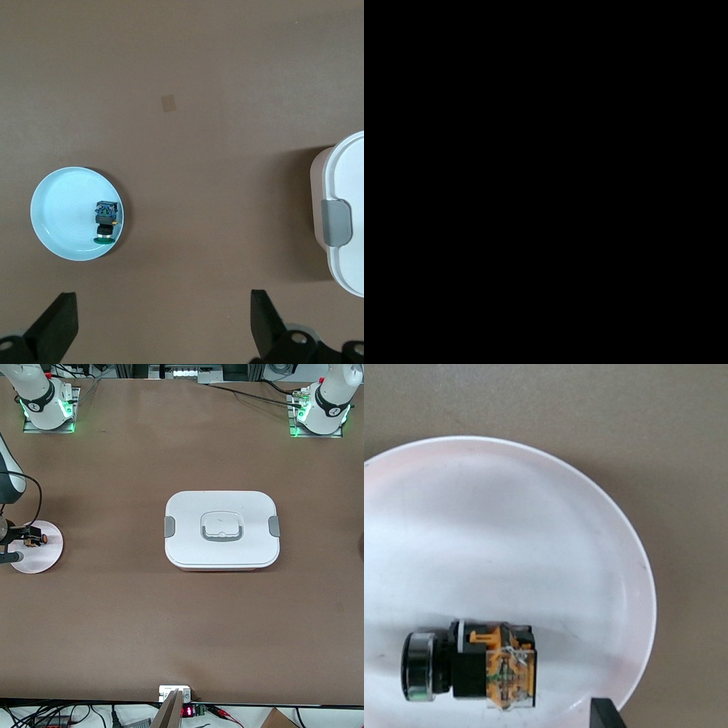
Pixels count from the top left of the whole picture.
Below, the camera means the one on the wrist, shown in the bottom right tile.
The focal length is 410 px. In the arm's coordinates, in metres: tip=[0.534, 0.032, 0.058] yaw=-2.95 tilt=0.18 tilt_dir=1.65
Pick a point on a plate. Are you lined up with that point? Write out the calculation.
Plate: pixel (476, 536)
Going straight down, the gripper lands at: (478, 662)
Gap right in the image: about -0.001 m
Gap up in the image: about 0.055 m
Image right, in the arm's axes = (cos(yaw), sin(yaw)) = (cos(-2.95), sin(-2.95)) = (-0.982, -0.190)
Image up, in the arm's axes = (-sin(yaw), cos(yaw)) = (0.190, -0.982)
Move = gap right * image right + gap up * image up = -0.001 * (-0.982, -0.190) + 0.055 * (0.190, -0.982) = (0.011, -0.054) m
Target = tip + move = (0.534, 0.032) + (0.011, -0.054) = (0.545, -0.022) m
Length of the move = sqrt(0.011^2 + (-0.054)^2) = 0.055 m
Lined up (within 0.02 m)? 0.055 >= 0.02, so no
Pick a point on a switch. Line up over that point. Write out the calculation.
Switch: pixel (472, 667)
Going straight down, the gripper lands at: (478, 662)
Gap right in the image: about -0.004 m
Gap up in the image: about -0.003 m
Image right, in the arm's axes = (cos(yaw), sin(yaw)) = (cos(-2.95), sin(-2.95)) = (-0.982, -0.190)
Image up, in the arm's axes = (-sin(yaw), cos(yaw)) = (0.190, -0.982)
Move = gap right * image right + gap up * image up = -0.004 * (-0.982, -0.190) + (-0.003) * (0.190, -0.982) = (0.003, 0.004) m
Target = tip + move = (0.534, 0.032) + (0.003, 0.004) = (0.537, 0.036) m
Length of the move = sqrt(0.003^2 + 0.004^2) = 0.005 m
Lined up to begin with (within 0.02 m)? 0.005 < 0.02, so yes
